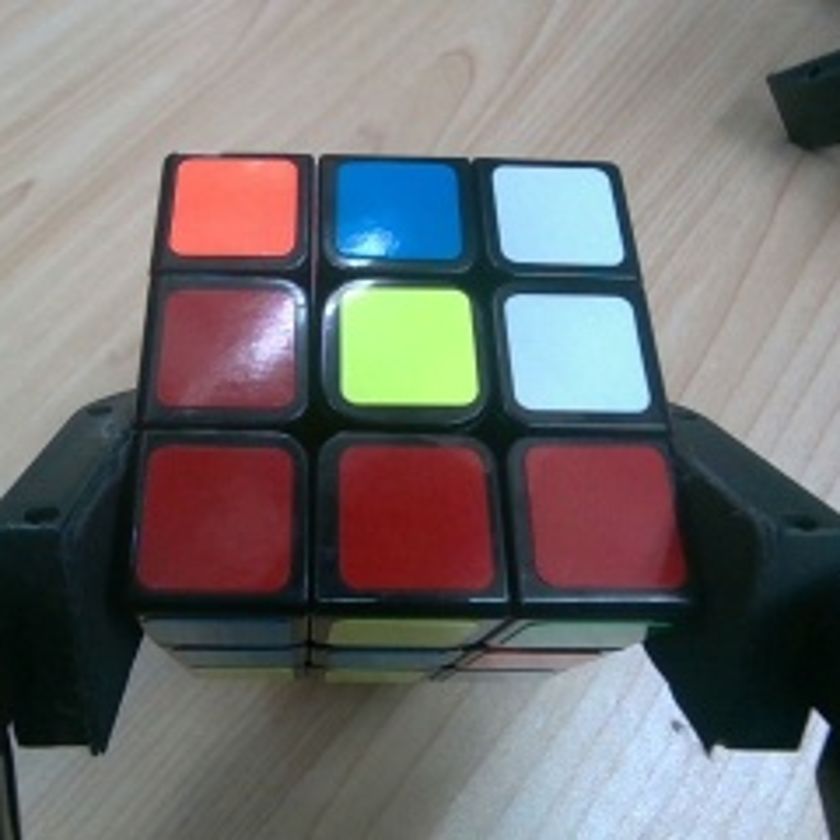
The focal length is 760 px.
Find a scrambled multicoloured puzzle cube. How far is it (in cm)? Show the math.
Position in the image: (407, 516)
Opposite edges: (138, 418), (666, 418)
Span in pixels = 666 - 138 = 528 px
Real span ≈ 6.0 cm
Depth = focal length × real span / span in pixels = 760 × 6.0 / 528 = 8.6 cm
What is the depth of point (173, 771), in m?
0.143
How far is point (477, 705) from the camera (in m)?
0.147
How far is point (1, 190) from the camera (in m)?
0.203
